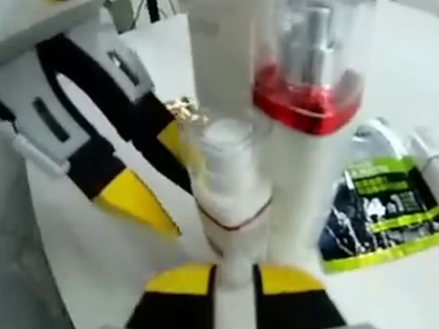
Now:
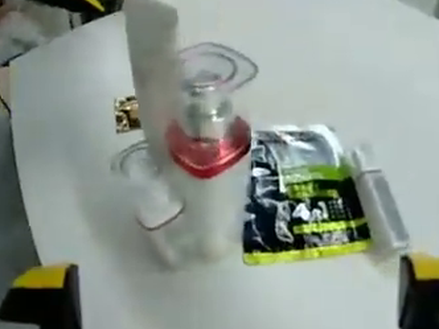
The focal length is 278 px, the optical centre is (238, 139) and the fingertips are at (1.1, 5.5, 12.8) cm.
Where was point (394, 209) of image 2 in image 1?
out of view
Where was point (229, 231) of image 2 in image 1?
[306, 236]
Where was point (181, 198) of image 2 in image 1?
[271, 183]
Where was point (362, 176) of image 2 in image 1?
[430, 162]
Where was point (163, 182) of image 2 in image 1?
[249, 163]
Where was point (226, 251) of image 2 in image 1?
[304, 261]
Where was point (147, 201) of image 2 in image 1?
[229, 191]
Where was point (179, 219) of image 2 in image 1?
[266, 213]
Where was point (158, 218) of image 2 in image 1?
[243, 212]
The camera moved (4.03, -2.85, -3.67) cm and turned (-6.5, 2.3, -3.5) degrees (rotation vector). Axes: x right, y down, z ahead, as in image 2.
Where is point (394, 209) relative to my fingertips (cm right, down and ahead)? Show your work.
Same point in image 1: out of view, so can't triangulate
Depth by eye ≈ 21.6 cm
Right of the camera ≈ 14.1 cm
Down from the camera ≈ 6.3 cm
Offset = (right, down, depth) − fingertips = (14.1, 6.3, 21.6) − (1.1, 5.5, 12.8) = (13.0, 0.8, 8.8) cm
Would closing now pinch that exact spot? no
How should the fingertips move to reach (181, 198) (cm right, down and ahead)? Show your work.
Same point in image 1: (271, 183)
Lens distortion: small
Corrected for the turn = (271, 183) rotated by (6.5, -2.3, 3.5) degrees = (258, 153)
Shift in x = 258 − 181 = 77 px
Pixels from centre = 258 − 238 = 20 px
Depth = (focal length × move right − pixels from centre × move ahead) / shift = (278 × 4.03 − 20 × (-3.67)) / 77 = (1120.34 − (-73.4)) / 77 = 1193.74 / 77 = 15.5 cm
Right of the camera = (x − centre x) × depth / focal length = (181 − 238) × 15.5 / 278 = -3.2 cm
Down from the camera = (y − centre y) × depth / focal length = (198 − 139) × 15.5 / 278 = 3.3 cm
Offset = (right, down, depth) − fingertips = (-3.2, 3.3, 15.5) − (1.1, 5.5, 12.8) = (-4.3, -2.2, 2.7) cm
Would closing now pinch that exact spot? no
